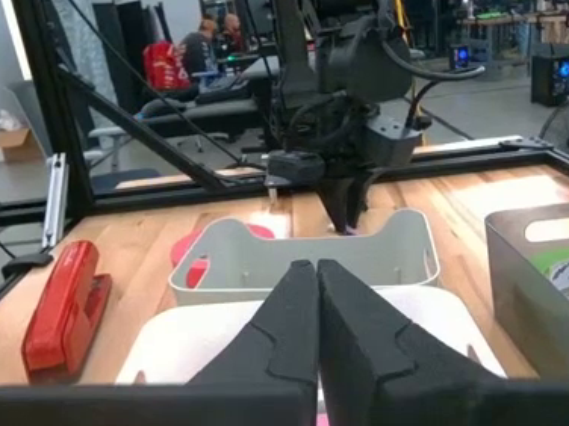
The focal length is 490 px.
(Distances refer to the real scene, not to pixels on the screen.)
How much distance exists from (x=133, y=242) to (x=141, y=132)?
0.597 ft

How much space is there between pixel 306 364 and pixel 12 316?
0.539 metres

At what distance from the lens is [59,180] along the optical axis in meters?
0.721

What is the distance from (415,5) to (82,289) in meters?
5.222

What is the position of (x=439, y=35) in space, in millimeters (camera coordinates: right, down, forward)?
(1617, -1856, 5086)

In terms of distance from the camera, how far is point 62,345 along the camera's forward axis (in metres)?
0.384

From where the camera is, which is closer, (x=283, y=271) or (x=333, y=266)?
(x=333, y=266)

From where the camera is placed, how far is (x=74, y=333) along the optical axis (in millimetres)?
408

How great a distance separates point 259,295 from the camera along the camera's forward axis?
332 mm

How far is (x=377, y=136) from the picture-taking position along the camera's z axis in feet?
1.600

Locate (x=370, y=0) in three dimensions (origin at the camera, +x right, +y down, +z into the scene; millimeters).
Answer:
(87, -215, 491)

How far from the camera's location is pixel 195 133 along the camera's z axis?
1242 millimetres

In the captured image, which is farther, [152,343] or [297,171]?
[297,171]

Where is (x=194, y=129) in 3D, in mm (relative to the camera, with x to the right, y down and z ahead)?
(-212, -198, 1143)

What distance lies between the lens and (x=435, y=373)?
0.061 m

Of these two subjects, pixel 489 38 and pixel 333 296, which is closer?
pixel 333 296

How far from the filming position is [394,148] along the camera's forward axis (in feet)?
1.572

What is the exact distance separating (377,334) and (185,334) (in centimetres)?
25.9

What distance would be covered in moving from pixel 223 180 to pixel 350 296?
715 mm

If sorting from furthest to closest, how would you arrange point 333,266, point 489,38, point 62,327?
point 489,38 → point 62,327 → point 333,266

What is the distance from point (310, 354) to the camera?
66 mm

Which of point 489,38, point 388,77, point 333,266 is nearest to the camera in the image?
point 333,266

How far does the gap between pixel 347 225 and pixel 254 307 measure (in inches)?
10.78
